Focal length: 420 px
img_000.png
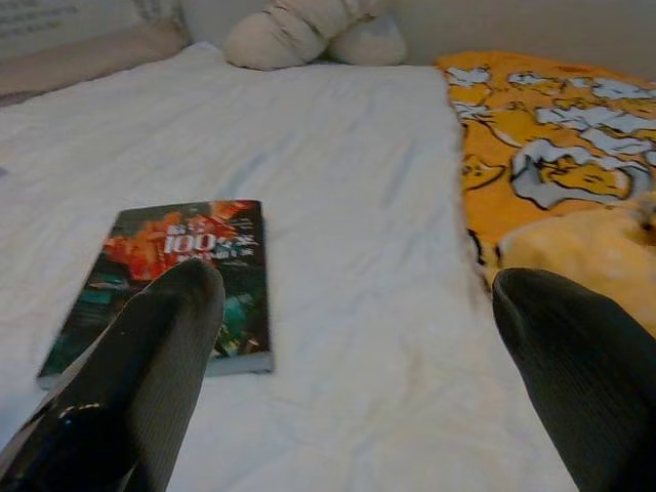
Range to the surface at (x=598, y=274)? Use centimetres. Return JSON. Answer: {"value_cm": 27.1}
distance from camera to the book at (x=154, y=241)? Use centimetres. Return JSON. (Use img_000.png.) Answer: {"value_cm": 37.8}
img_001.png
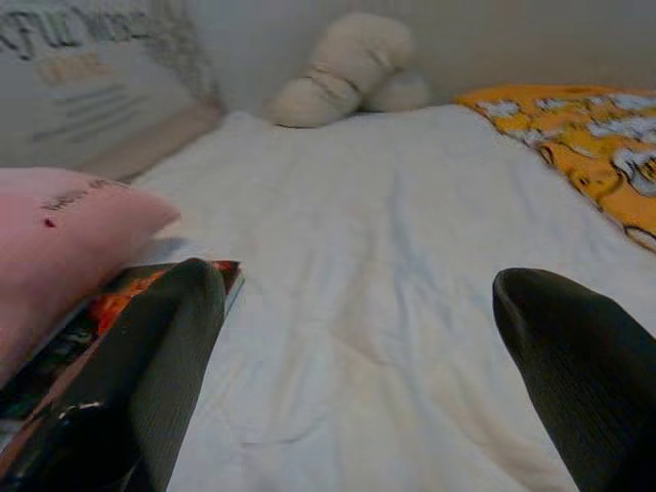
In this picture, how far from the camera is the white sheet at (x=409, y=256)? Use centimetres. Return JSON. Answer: {"value_cm": 46.3}
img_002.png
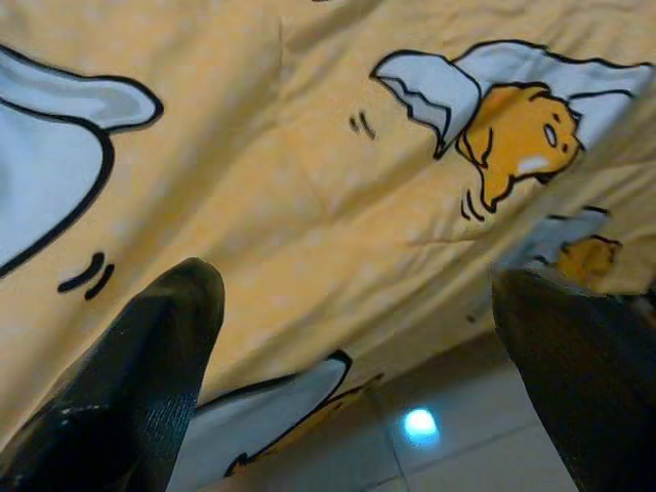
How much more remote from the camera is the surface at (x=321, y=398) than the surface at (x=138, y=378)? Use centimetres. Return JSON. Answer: {"value_cm": 27.2}
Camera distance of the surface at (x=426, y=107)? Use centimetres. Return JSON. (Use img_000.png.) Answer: {"value_cm": 77.1}
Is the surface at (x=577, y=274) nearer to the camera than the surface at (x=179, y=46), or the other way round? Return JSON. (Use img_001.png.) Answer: {"value": "surface at (x=577, y=274)"}
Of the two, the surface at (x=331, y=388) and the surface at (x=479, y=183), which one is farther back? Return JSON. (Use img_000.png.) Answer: {"value": "surface at (x=479, y=183)"}
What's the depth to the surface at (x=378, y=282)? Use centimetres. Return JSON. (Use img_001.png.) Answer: {"value_cm": 42.1}
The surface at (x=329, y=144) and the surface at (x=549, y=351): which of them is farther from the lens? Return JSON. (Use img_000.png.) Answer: {"value": "surface at (x=329, y=144)"}
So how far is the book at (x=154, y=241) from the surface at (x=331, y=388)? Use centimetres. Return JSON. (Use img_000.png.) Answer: {"value_cm": 21.8}
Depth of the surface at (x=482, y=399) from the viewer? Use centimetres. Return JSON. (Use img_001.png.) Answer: {"value_cm": 29.1}
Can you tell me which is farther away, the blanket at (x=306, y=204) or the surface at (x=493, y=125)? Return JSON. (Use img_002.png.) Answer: {"value": "surface at (x=493, y=125)"}
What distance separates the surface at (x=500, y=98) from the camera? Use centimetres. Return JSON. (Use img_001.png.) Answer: {"value_cm": 113.7}
